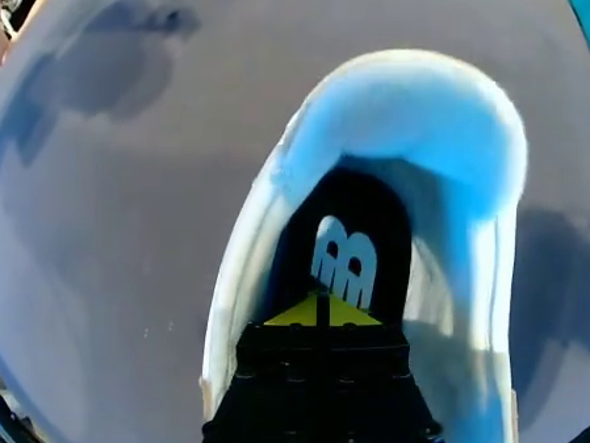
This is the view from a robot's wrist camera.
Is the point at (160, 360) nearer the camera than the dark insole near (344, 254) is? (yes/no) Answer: no
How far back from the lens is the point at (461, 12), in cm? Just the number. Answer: 16.0
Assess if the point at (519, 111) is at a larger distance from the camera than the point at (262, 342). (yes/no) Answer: yes
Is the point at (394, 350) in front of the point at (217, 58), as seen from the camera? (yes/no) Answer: yes
